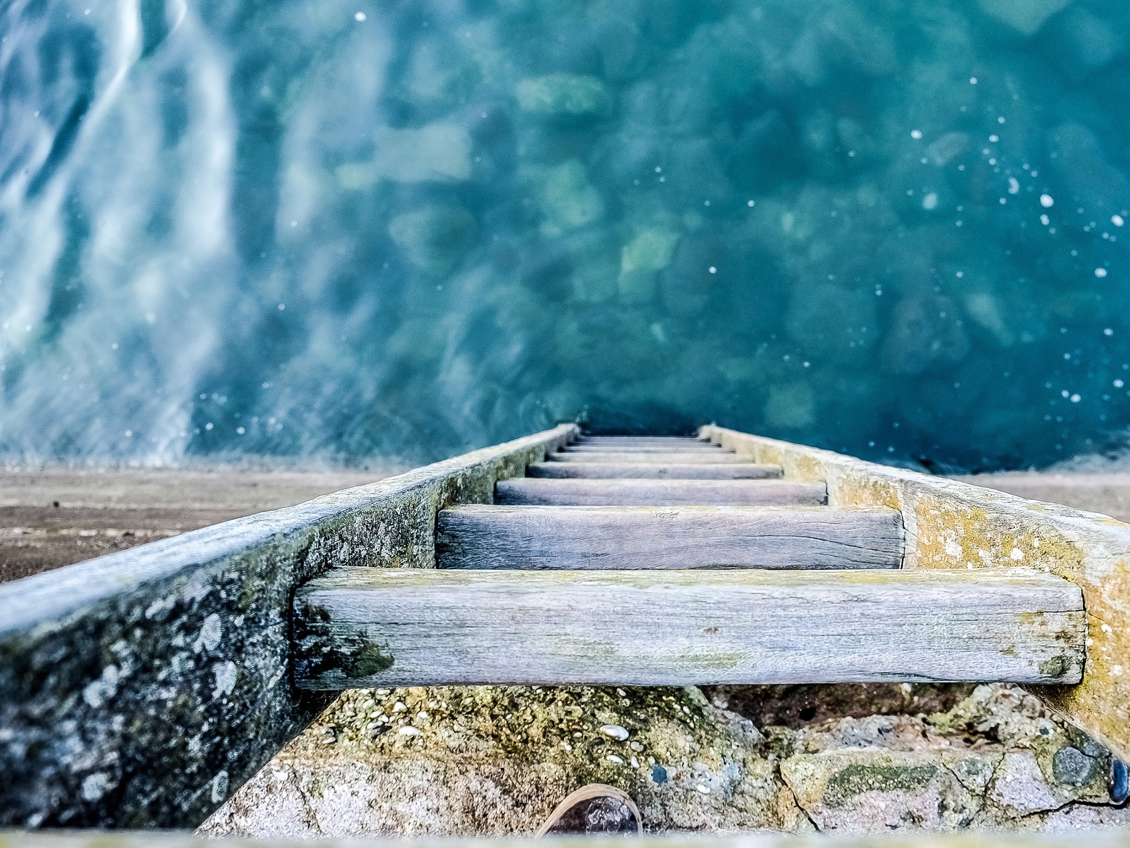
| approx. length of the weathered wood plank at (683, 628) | 42 centimetres |
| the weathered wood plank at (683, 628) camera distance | 40 centimetres |
